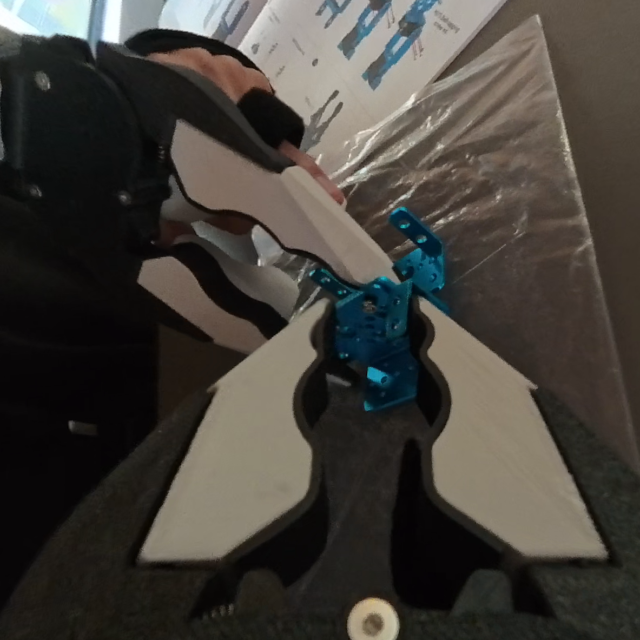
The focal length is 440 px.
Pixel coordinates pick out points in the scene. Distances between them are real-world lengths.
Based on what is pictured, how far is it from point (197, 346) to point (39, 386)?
88mm

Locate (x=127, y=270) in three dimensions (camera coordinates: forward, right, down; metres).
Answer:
(0.201, -0.079, -0.019)

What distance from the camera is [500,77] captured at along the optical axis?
183 mm

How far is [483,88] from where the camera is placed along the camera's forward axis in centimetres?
18.7

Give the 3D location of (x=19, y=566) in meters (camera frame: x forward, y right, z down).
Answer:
(0.227, -0.142, 0.121)

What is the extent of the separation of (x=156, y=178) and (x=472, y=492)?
166mm

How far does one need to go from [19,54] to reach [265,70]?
0.191 m

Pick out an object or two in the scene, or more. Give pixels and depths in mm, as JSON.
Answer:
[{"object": "blue assembly", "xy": [378, 338], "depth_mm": 157}]

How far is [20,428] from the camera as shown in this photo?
25.7cm

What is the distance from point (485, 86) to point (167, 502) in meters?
0.199

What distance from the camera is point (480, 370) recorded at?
95 millimetres

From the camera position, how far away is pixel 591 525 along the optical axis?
2.34 inches

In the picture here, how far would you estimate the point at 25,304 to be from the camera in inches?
11.45

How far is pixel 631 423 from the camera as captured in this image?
11.4 cm

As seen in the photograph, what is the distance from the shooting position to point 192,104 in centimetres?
15.8
